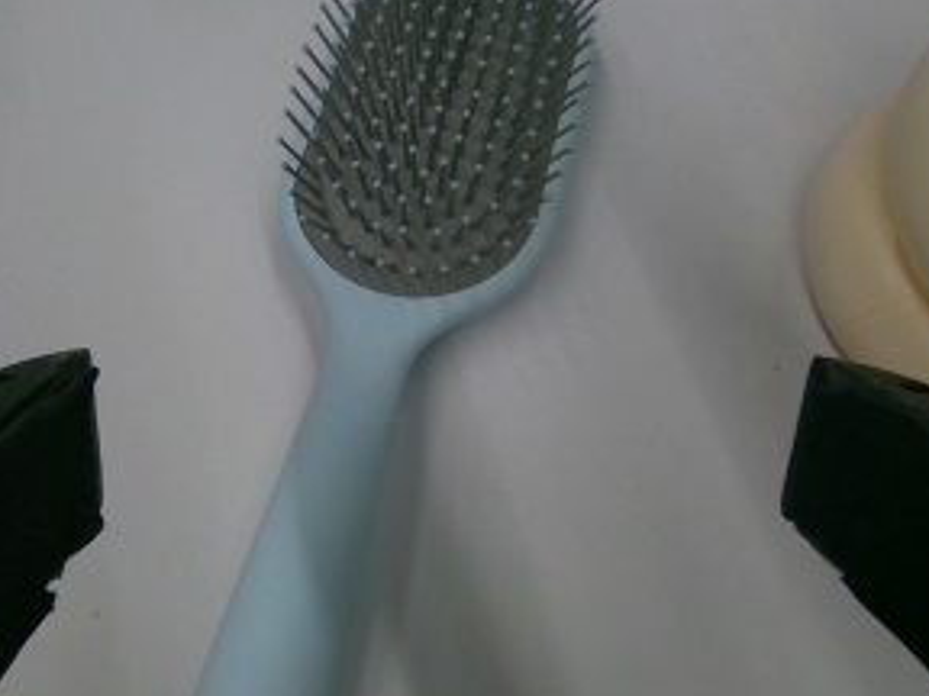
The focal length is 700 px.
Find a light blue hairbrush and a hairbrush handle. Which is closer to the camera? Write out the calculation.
Light blue hairbrush: at (443, 75), depth ≈ 17.5 cm
Hairbrush handle: at (279, 652), depth ≈ 14.4 cm
Depths: 14.4 < 17.5
Closer: hairbrush handle
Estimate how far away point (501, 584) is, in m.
0.16
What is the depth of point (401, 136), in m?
0.17
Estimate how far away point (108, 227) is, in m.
0.20
